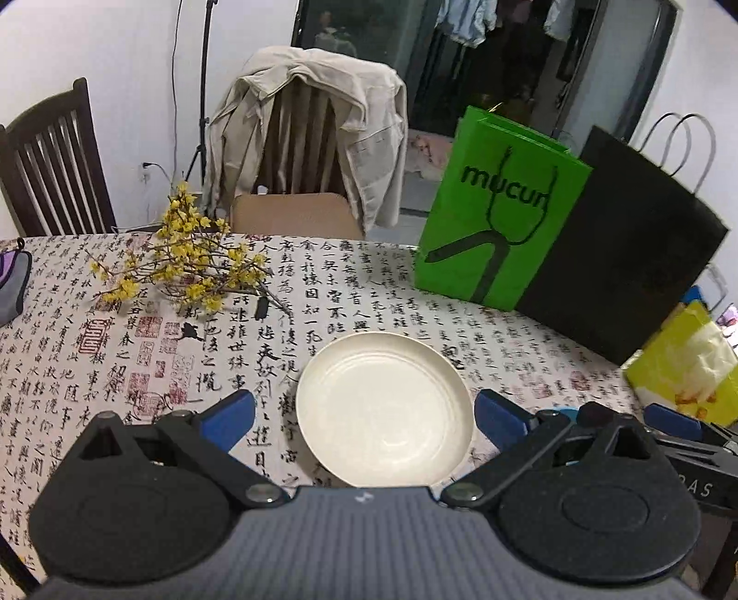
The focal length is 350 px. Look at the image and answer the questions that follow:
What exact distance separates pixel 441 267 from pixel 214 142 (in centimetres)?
86.2

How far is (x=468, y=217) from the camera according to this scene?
439mm

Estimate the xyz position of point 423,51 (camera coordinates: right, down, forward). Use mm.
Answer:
(305, -1348, 1433)

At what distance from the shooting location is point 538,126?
296.7 centimetres

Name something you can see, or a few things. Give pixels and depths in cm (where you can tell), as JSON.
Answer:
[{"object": "green paper bag", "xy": [498, 213], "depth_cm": 42.5}, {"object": "yellow-green bag", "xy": [687, 365]}, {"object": "black paper bag", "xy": [632, 273], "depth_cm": 40.7}, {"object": "calligraphy-print tablecloth", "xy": [139, 351], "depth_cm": 35.8}, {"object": "cream plate", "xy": [385, 411], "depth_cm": 38.1}]

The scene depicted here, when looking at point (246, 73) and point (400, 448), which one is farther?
point (246, 73)

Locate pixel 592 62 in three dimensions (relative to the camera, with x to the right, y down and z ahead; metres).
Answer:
(1.435, -1.553, 1.397)

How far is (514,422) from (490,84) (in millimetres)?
3819

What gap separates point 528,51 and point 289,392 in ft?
12.845

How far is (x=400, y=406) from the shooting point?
388 millimetres

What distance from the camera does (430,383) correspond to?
418 millimetres

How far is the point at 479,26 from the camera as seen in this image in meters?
1.615

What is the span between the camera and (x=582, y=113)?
1714 mm

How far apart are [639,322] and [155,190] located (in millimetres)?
1787

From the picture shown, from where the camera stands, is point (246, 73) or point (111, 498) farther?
point (246, 73)

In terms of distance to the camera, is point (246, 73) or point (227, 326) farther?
point (246, 73)

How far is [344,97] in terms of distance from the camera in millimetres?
892

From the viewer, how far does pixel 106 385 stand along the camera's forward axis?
315 mm
